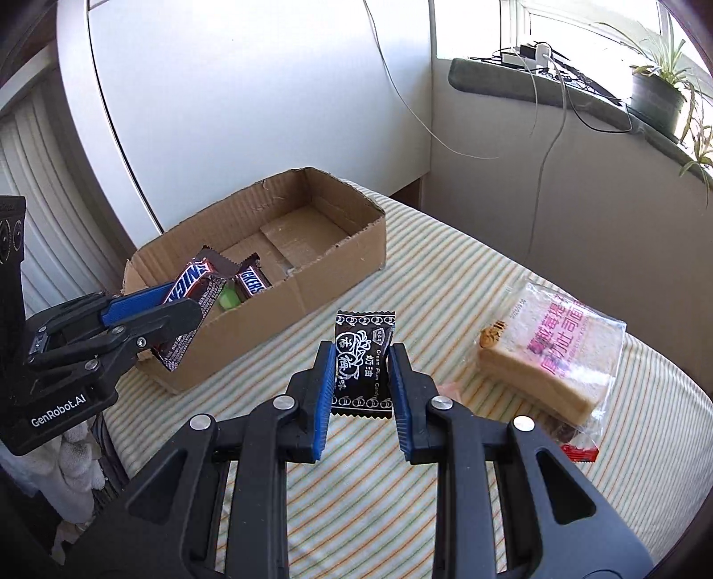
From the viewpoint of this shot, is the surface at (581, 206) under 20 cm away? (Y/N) N
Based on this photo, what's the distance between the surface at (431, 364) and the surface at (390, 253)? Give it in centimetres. 13.2 cm
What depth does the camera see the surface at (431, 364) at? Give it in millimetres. 205 mm
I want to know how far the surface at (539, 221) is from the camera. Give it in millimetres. 501 mm
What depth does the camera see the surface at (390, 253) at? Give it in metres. 0.293 m
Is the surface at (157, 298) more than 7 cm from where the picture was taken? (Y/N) Y
